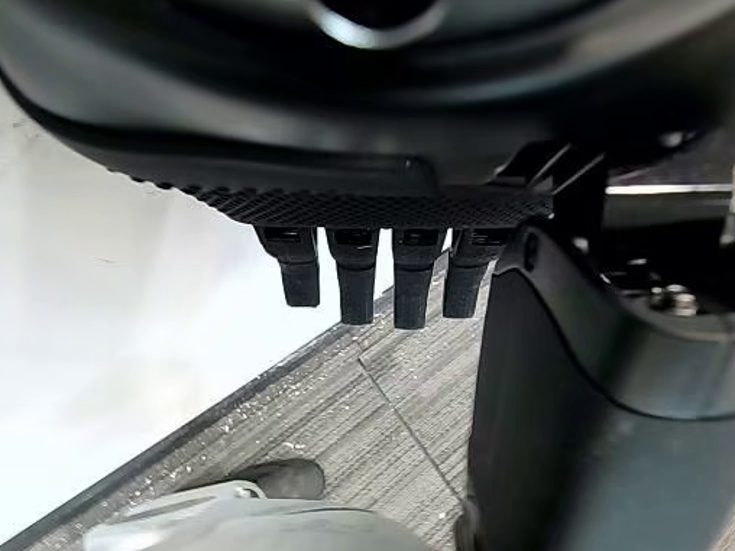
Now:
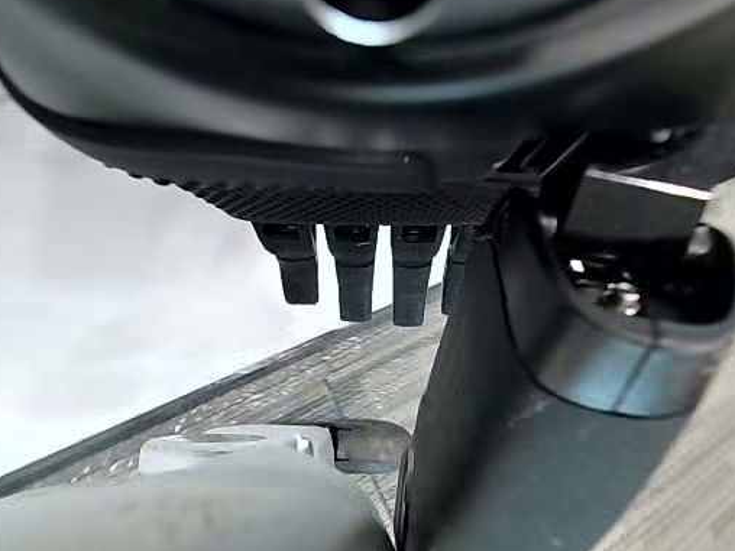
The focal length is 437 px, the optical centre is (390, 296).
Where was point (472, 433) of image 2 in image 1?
on the gripper
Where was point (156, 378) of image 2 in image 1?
[197, 384]
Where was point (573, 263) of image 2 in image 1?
moved
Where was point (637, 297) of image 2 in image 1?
on the gripper
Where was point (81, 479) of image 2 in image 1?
[142, 495]
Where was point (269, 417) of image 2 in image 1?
[312, 404]
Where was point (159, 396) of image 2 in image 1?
[202, 402]
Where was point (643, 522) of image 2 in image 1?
hidden
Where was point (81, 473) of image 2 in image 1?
[141, 489]
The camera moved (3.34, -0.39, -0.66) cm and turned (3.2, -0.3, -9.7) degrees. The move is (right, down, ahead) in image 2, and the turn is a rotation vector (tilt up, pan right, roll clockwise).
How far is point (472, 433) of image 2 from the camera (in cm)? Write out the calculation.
In image 1: it moves with the camera, so can't triangulate
Depth ≈ 6.5 cm
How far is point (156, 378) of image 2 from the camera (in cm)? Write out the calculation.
In image 1: (197, 384)
Lens distortion: small
Corrected for the turn = (197, 384) rotated by (-3.2, 0.3, 9.7) degrees = (183, 375)
Disparity in x = 183 − 156 = 27 px
Pixels from centre = 183 − 390 = -207 px
Depth = (focal length × move right − pixels from centre × move ahead) / disparity = (437 × 3.34 − (-207) × (-0.66)) / 27 = (1459.58 − 136.62) / 27 = 1322.96 / 27 = 49.0 cm
